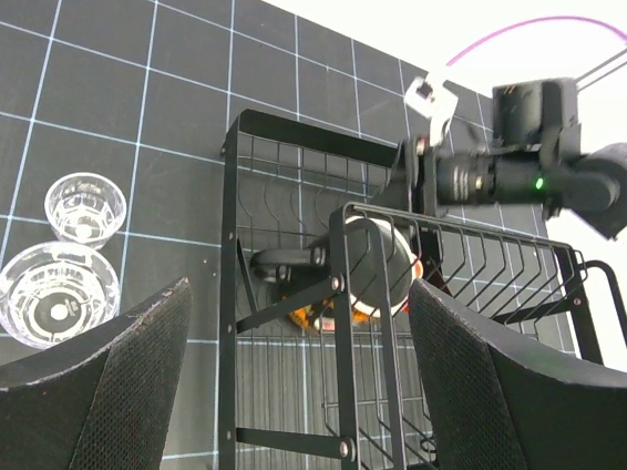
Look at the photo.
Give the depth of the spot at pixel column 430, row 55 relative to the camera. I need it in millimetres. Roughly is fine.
814

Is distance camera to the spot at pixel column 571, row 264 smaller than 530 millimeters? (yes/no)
Yes.

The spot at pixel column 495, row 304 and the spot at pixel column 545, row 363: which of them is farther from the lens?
spot at pixel column 495, row 304

